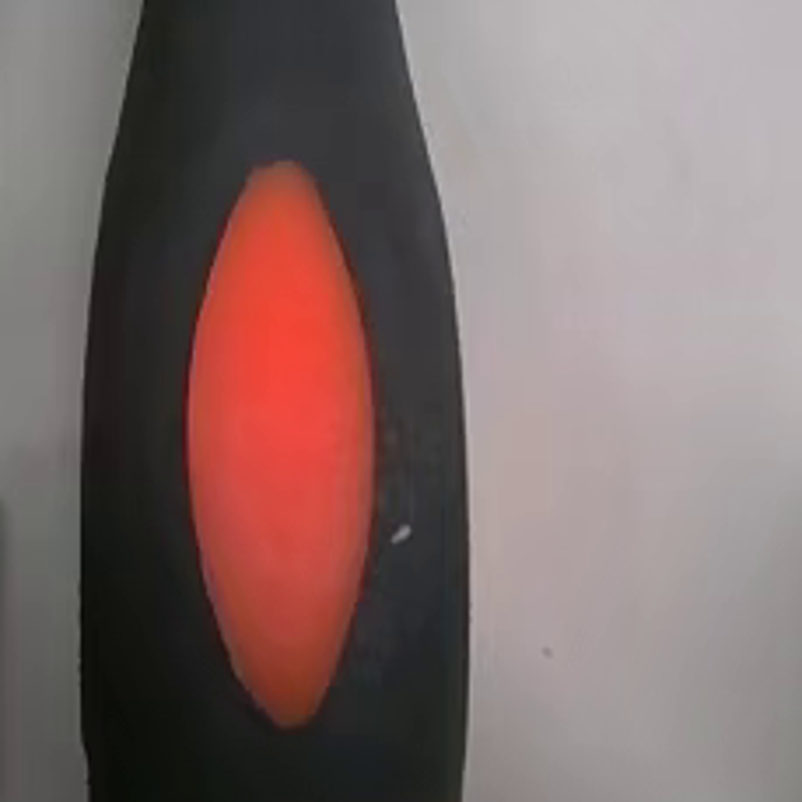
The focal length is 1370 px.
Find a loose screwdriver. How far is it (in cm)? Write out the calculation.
Pixel: (264, 327)
Endpoints: (92, 295), (450, 295)
Size in the image = 450 - 92 = 358 px
Real size ~ 2.3 cm
Depth = focal length * real size / size in the image = 1370 * 2.3 / 358 = 8.8 cm
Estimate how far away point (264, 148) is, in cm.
8.9
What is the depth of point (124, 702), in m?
0.08
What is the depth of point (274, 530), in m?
0.08
